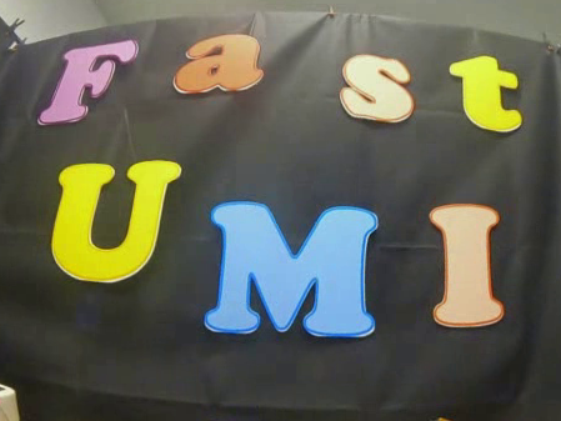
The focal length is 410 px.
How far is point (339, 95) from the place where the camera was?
36.26 inches

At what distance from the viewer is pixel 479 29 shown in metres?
1.014

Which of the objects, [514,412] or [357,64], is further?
[357,64]

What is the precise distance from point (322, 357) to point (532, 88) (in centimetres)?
96.2

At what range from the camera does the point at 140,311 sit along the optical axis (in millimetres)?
791

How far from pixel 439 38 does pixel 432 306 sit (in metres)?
0.844

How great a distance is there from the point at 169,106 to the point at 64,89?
0.387 m

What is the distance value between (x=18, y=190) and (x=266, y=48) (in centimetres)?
78.4

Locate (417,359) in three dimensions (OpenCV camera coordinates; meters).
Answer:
(0.266, 0.325, 0.696)

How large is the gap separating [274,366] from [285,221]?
331 millimetres

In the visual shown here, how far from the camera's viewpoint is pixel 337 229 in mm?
802

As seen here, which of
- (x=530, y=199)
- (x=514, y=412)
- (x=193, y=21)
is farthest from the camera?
(x=193, y=21)

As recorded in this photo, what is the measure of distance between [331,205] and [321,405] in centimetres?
45.8

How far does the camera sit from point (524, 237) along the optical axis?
75.4 centimetres

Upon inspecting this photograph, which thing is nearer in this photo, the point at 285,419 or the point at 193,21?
the point at 285,419

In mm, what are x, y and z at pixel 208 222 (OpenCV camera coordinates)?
(-153, 28, 836)

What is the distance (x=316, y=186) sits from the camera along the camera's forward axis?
83.8cm

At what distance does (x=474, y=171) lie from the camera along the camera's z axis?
0.820 meters

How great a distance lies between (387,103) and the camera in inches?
35.45

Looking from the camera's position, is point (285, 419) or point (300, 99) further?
point (300, 99)

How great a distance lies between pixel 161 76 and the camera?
3.275 feet

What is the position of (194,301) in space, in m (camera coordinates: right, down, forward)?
(-0.179, 0.207, 0.786)

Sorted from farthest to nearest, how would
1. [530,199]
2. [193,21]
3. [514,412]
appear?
[193,21]
[530,199]
[514,412]
